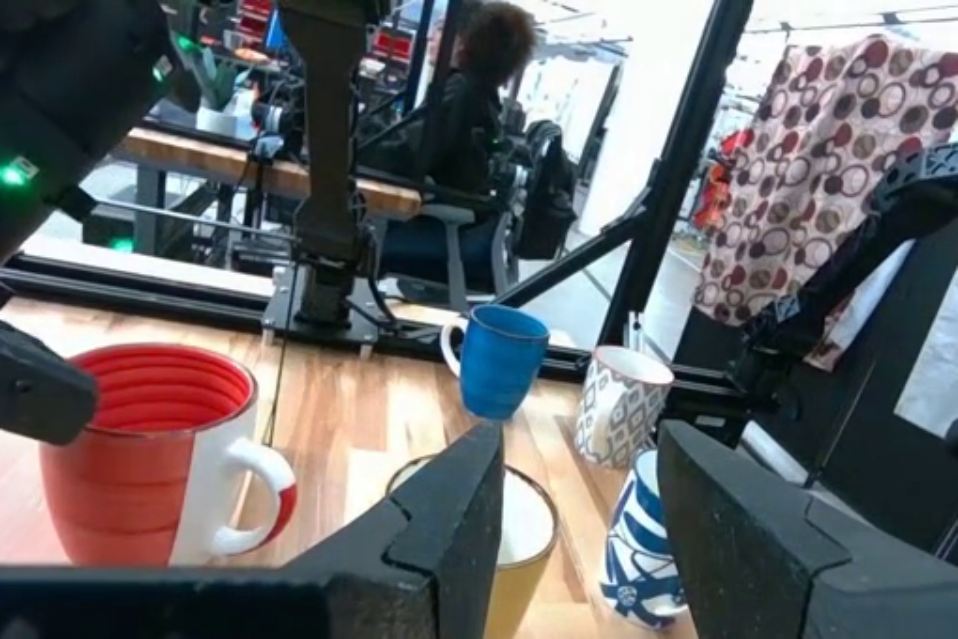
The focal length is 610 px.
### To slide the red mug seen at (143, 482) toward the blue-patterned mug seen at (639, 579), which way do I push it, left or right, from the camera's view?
Right

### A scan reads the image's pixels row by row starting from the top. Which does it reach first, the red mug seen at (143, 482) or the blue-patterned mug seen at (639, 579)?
The red mug

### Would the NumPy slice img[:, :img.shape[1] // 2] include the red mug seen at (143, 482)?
Yes

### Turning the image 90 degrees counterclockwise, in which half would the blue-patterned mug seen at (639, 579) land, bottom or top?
Top

